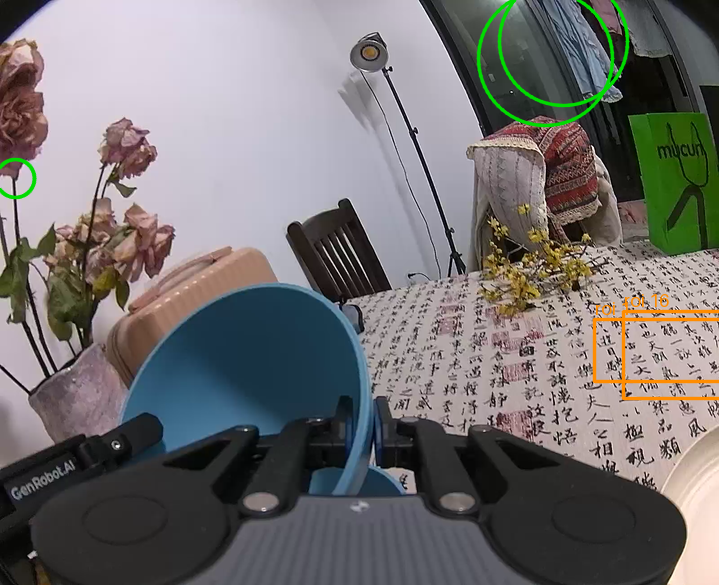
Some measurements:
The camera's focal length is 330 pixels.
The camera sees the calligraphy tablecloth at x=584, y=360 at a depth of 0.34 m.
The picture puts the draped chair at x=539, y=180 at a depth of 0.86 m.
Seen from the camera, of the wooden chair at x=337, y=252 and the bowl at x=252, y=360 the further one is the wooden chair.
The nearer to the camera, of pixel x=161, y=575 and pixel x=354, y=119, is pixel x=161, y=575.
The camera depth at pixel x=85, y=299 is 0.27 m.
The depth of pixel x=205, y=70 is 0.70 m.
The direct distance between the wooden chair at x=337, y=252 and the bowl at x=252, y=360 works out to 1.00 m.
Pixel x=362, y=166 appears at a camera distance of 1.55 m.
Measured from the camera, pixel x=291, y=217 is 0.99 m away.
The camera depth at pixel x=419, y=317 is 0.63 m.
